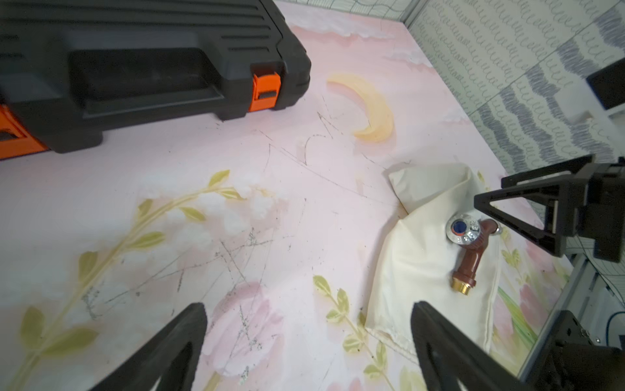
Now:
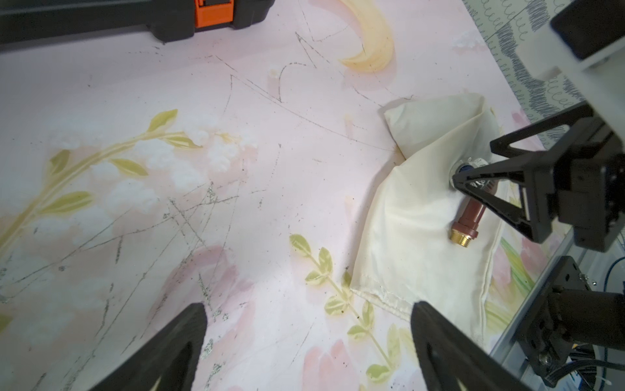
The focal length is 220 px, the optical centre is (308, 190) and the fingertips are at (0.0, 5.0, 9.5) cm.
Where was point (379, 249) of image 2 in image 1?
[389, 291]
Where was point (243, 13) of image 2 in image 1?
[282, 101]
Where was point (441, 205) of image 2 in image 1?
[441, 255]
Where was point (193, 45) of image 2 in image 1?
[243, 122]
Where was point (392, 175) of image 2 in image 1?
[397, 227]
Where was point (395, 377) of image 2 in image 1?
out of view
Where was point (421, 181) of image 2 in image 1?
[422, 233]
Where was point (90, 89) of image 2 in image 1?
[169, 154]
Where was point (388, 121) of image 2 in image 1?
[392, 182]
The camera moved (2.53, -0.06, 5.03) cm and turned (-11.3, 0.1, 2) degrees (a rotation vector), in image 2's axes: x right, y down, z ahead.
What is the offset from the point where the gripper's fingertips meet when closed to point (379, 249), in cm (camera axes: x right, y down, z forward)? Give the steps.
Same point in image 1: (389, 291)
Lens distortion: small
Without the rotation = (389, 291) rotated by (11.3, -0.1, -2) degrees = (386, 240)
Parallax in y = 240 − 249 = -9 px, too small to triangulate
Depth ≈ 24.0 cm
Right of the camera ≈ 7.8 cm
Down from the camera ≈ 6.0 cm
From the fingertips = (right, down, depth) − fingertips = (7.8, 6.0, 24.0) − (0.0, 5.0, 9.5) = (7.8, 1.0, 14.5) cm
Would the fingertips close on that exact spot? no
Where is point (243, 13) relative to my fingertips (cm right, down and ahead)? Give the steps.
Same point in image 1: (282, 101)
Lens distortion: small, but non-square pixels can throw off triangulation
Depth ≈ 22.1 cm
Right of the camera ≈ -6.5 cm
Down from the camera ≈ -16.7 cm
From the fingertips = (right, down, depth) − fingertips = (-6.5, -16.7, 22.1) − (0.0, 5.0, 9.5) = (-6.5, -21.7, 12.6) cm
Would the fingertips close on that exact spot? no
